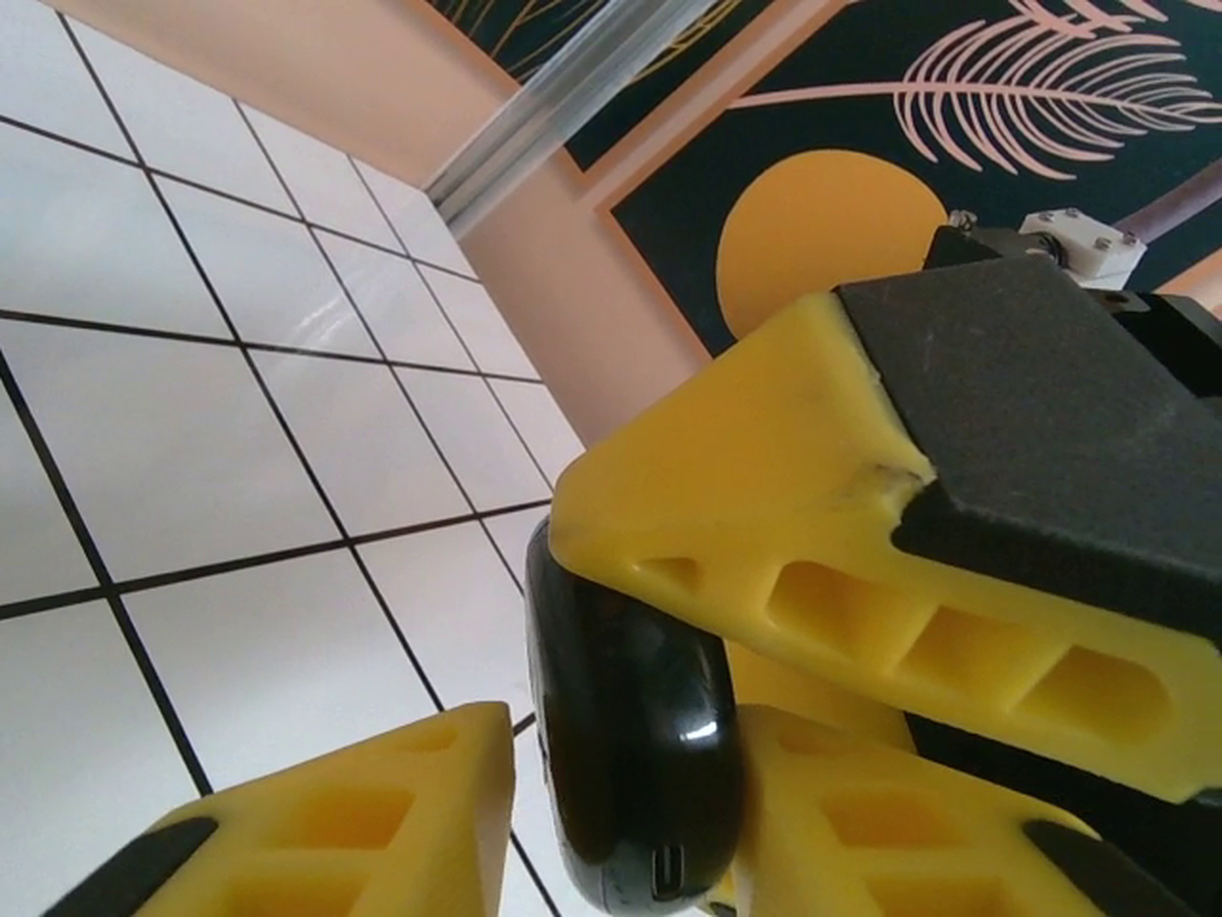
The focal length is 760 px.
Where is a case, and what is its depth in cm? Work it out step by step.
Location: (631, 746)
Endpoints: (539, 726), (734, 698)
Apparent size = sqrt((734 - 539)**2 + (726 - 698)**2) = 197 px
Actual size ~ 2.0 cm
Depth = focal length * actual size / apparent size = 760 * 2.0 / 197 = 7.7 cm
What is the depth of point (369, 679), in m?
0.27
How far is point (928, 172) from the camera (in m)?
0.56
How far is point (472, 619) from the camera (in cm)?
34.3
